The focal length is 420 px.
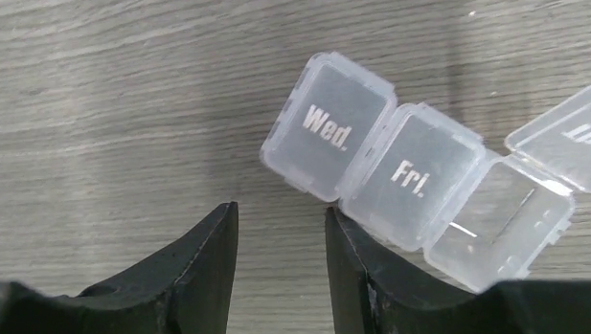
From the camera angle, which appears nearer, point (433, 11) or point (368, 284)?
point (368, 284)

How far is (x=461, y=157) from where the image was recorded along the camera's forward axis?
125 millimetres

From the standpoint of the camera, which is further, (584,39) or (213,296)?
(584,39)

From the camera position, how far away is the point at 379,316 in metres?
0.066

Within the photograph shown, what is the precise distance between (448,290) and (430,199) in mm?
53

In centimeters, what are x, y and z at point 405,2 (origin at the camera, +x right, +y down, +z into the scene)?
(3.5, -5.3, 13.4)

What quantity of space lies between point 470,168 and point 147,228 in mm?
124

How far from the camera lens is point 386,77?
13.9 centimetres

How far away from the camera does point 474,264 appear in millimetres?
135

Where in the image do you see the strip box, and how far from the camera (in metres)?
[400, 180], 0.128 metres

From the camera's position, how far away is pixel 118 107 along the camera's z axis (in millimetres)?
160

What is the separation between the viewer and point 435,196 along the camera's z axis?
0.418ft

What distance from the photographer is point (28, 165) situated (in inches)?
6.83

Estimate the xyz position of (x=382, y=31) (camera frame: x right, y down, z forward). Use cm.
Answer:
(2.9, -4.5, 13.7)

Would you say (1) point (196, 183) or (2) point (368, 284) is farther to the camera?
(1) point (196, 183)

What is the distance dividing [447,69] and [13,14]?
16.5 centimetres

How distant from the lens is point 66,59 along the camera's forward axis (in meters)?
0.160

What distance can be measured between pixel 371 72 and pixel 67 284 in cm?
15.9
